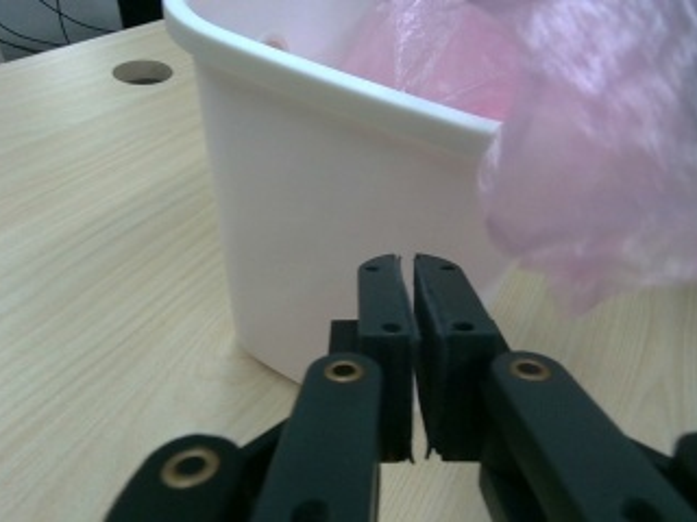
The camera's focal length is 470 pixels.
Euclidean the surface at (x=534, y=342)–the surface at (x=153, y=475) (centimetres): 24.2
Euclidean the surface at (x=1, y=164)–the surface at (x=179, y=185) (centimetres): 11.4
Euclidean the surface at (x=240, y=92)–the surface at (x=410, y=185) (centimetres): 5.6
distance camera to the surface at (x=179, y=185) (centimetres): 31.9
